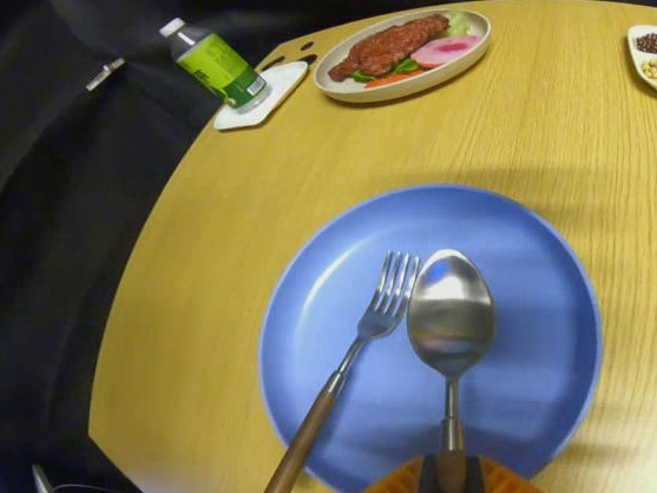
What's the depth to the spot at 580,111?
approximately 24.3 centimeters
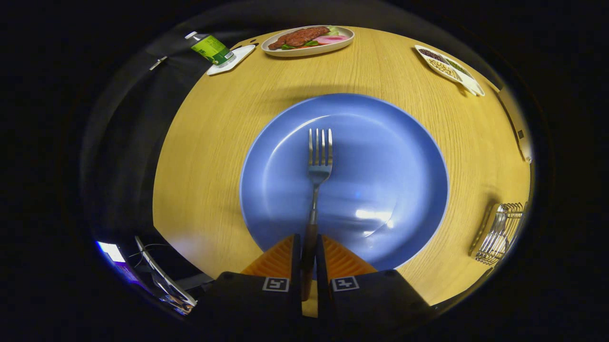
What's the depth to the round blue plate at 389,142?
approximately 14.1 centimeters
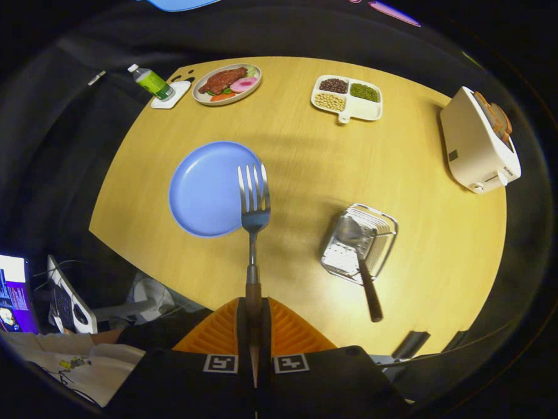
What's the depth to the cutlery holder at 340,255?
approximately 30.9 centimeters
